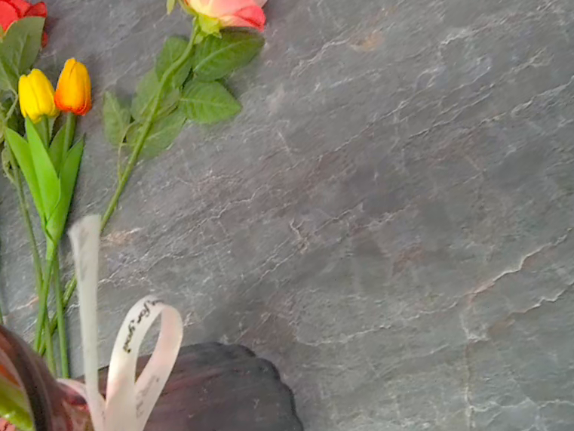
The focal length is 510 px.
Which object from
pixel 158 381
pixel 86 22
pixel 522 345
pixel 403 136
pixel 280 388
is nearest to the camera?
pixel 158 381

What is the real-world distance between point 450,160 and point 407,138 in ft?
0.098

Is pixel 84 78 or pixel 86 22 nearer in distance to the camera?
pixel 84 78

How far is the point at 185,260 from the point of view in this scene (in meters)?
0.373

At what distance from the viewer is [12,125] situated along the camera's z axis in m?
0.431

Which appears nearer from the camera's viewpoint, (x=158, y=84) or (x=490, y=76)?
(x=490, y=76)

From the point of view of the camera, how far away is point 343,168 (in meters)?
0.353

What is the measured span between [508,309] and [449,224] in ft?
0.179

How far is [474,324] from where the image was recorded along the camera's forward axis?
0.306m

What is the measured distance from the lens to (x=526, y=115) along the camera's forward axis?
326mm

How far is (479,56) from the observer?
0.344 metres

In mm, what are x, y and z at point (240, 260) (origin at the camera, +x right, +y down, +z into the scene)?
(-34, 29, 359)

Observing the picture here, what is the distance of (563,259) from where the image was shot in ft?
0.989

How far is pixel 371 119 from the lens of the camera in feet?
1.166

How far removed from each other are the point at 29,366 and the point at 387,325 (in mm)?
225

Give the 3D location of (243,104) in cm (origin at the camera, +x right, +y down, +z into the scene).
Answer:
(-3.6, -8.1, 39.1)

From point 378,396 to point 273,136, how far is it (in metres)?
0.179

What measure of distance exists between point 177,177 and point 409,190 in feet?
0.571

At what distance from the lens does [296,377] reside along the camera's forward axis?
0.328 m

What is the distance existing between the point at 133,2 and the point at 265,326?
31.1 cm

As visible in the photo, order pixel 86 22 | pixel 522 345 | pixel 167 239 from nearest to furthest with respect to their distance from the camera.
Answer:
pixel 522 345, pixel 167 239, pixel 86 22

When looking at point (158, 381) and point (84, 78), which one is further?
point (84, 78)

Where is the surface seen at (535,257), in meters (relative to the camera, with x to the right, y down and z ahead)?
(0.137, 0.021, 0.305)
